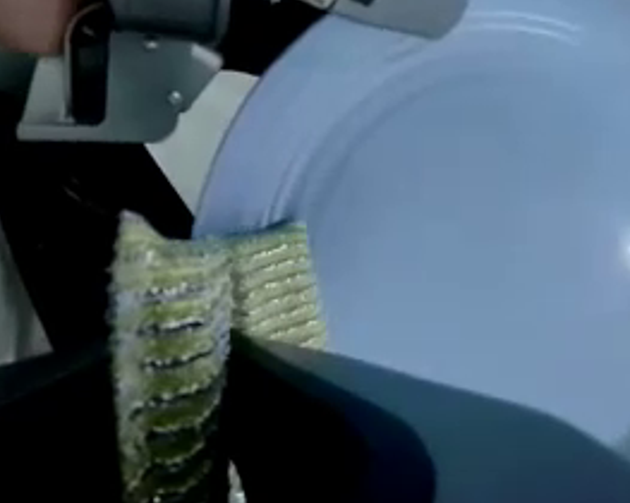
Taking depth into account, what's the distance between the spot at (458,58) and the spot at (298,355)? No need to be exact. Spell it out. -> one hundred fifty-three millimetres
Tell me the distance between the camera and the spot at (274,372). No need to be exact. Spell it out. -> seventy millimetres
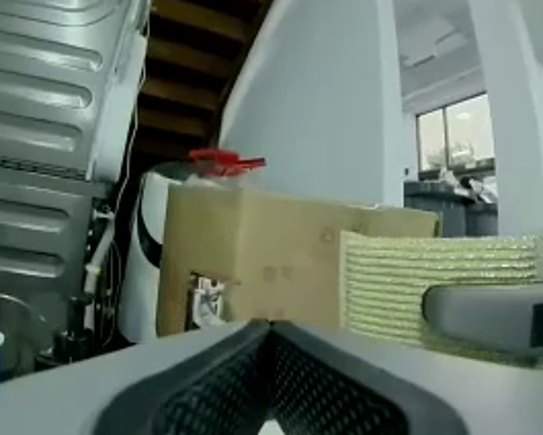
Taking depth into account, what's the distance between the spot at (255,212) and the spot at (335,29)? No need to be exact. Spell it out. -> one thousand one hundred thirty-three millimetres
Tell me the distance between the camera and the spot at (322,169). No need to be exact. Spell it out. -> one thousand two hundred five millimetres
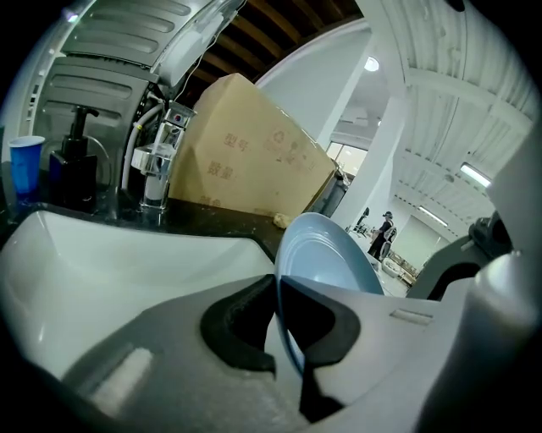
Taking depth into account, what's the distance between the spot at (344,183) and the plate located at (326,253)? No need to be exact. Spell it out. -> one thousand five hundred fifteen millimetres
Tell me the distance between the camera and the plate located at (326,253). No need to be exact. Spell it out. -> one hundred seventy millimetres
